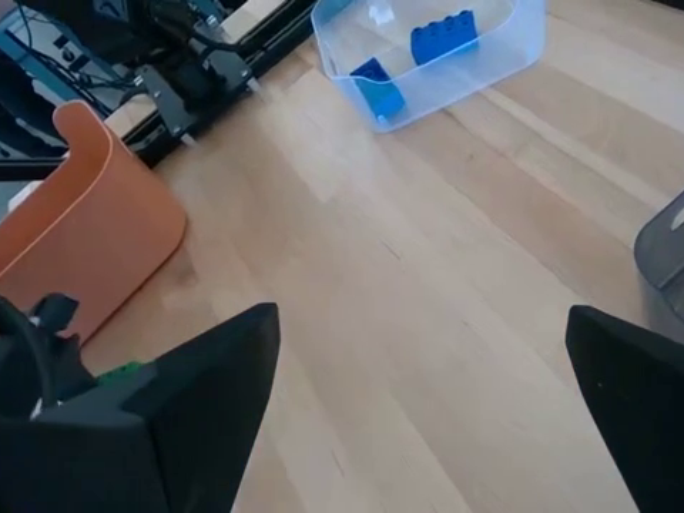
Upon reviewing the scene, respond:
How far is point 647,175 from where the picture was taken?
0.31 metres

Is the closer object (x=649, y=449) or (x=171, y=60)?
(x=649, y=449)

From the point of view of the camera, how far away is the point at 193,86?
56.0 centimetres

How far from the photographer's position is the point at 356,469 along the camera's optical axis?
0.31 m

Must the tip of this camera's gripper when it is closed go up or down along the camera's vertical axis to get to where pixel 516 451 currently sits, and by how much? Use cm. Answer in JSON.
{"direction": "down", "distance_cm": 9.8}

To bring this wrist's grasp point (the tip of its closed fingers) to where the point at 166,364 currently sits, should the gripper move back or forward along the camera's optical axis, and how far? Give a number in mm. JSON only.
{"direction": "back", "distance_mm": 29}

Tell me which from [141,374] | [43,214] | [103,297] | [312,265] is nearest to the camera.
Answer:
[141,374]

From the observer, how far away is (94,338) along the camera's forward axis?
0.49 m

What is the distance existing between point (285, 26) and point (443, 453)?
0.53m

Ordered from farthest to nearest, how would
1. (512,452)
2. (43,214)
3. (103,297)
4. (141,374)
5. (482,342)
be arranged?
(43,214)
(103,297)
(482,342)
(512,452)
(141,374)

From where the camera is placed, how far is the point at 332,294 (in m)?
0.38

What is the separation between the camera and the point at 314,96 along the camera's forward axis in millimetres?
517

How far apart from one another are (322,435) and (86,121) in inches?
15.80

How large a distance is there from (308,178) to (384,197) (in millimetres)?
92

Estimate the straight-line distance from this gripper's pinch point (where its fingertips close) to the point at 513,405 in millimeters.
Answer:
208

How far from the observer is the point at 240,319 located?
101 millimetres

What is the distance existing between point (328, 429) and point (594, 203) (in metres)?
0.25

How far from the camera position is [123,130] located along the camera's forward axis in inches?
26.05

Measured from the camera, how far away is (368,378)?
33.3cm

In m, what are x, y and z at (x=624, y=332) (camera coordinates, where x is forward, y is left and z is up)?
(0.087, -0.056, -0.015)

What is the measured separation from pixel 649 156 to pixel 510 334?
0.16m

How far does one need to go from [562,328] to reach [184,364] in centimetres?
27.0

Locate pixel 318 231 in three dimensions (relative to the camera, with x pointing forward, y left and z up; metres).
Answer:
(0.420, 0.020, 0.023)

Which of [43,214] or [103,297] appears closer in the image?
[103,297]

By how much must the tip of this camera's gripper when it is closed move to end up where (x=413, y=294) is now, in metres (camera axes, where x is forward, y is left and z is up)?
(0.239, -0.037, -0.011)

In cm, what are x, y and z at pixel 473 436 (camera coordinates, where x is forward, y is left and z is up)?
(28.2, -8.3, -11.3)

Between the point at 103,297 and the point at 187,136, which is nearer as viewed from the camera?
the point at 103,297
